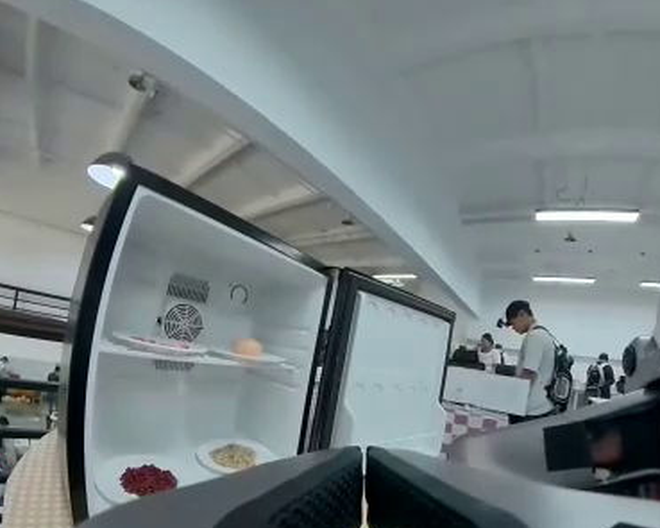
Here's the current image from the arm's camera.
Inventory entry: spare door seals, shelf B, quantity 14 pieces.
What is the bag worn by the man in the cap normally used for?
It is used for carrying belongings on the back.
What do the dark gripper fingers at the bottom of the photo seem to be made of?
Black plastic or rubber
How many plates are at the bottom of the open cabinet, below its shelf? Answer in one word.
Two
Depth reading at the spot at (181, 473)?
Roughly 13.3 inches.
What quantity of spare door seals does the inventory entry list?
The entry lists 14 pieces.
